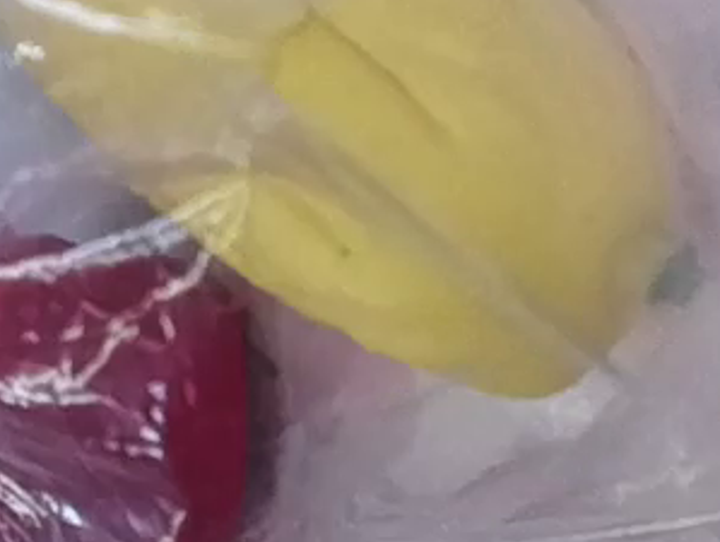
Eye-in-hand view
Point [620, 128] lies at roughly 0.09 m from the camera.
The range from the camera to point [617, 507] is 0.09 m.
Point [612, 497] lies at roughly 0.10 m from the camera.
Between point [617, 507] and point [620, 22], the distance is 0.06 m.
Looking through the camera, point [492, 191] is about 0.09 m away.
